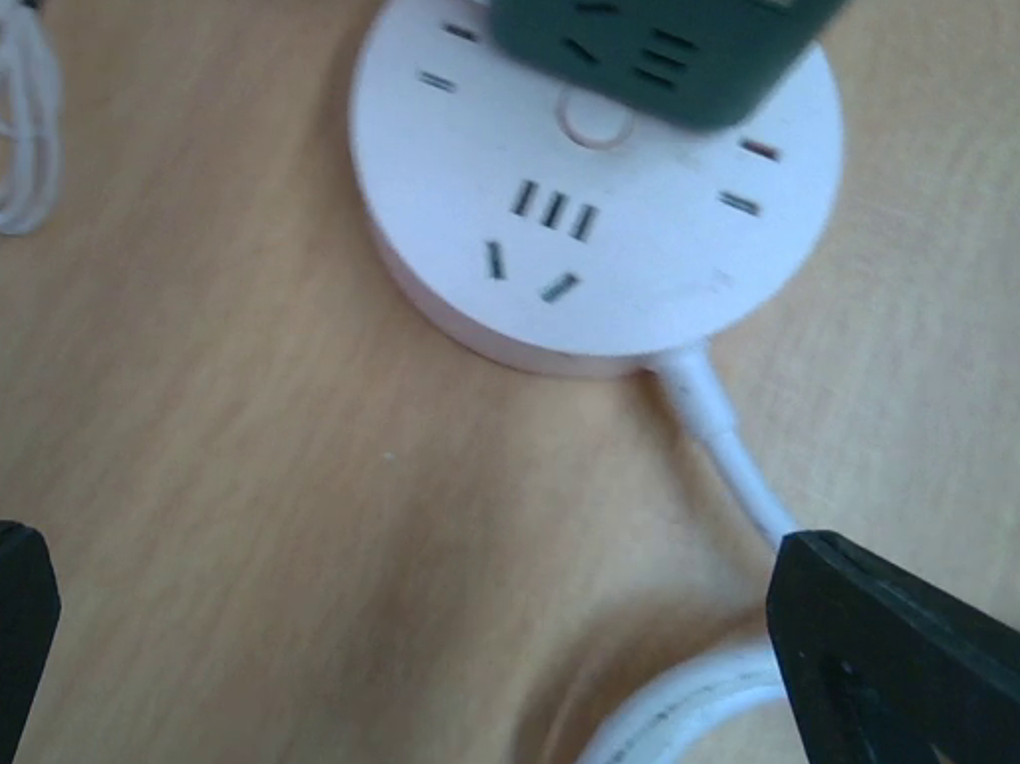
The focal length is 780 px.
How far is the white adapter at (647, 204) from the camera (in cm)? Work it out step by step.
Actual span ≈ 9.4 cm
Edges: (354, 159), (821, 232)
Span in pixels = sqrt((821 - 354)^2 + (232 - 159)^2) = 473 px
Distance = focal length * actual span / span in pixels = 780 * 9.4 / 473 = 15.5 cm
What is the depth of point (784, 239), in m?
0.153
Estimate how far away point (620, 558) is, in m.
0.167
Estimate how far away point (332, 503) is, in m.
0.172
